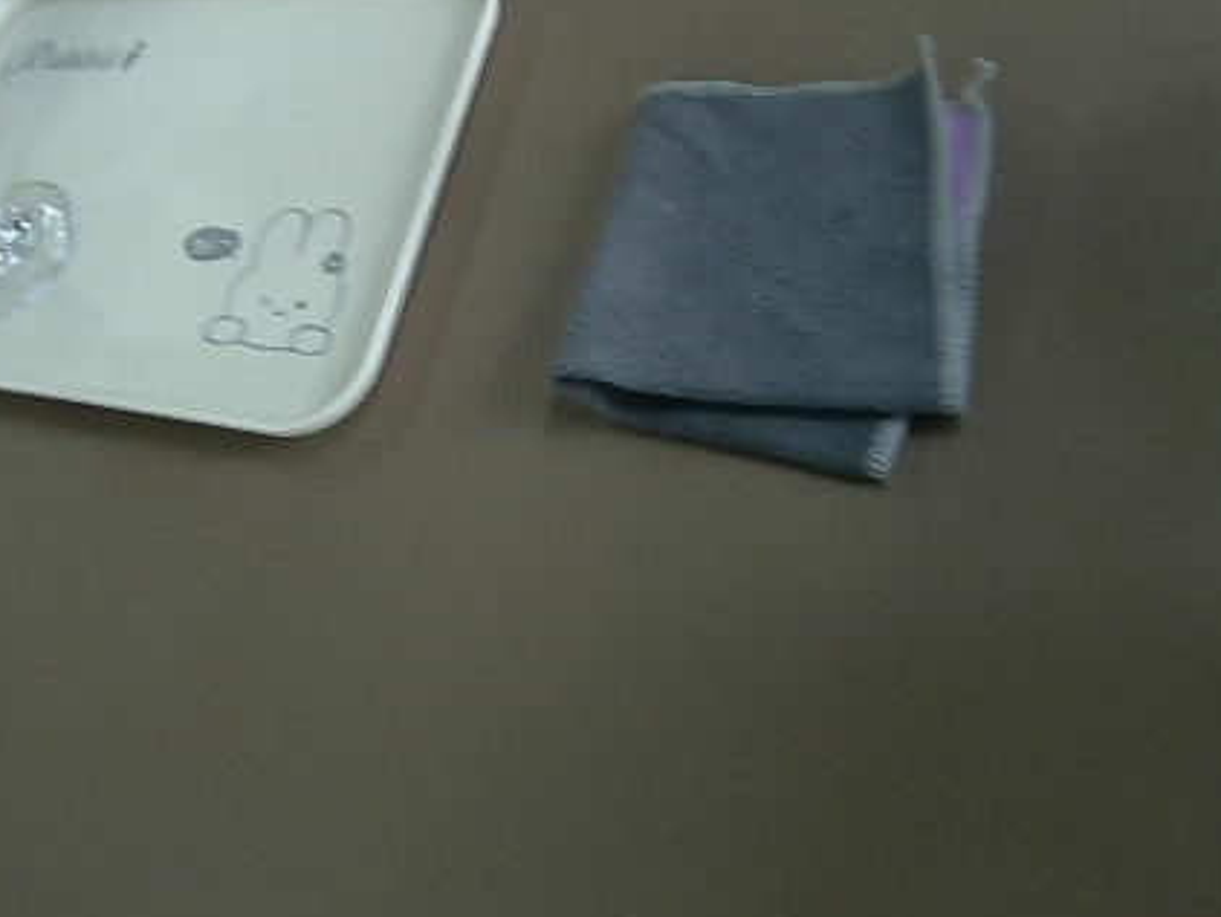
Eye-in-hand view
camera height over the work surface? about 38.5 cm
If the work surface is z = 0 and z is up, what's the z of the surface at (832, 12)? about 0.0 cm
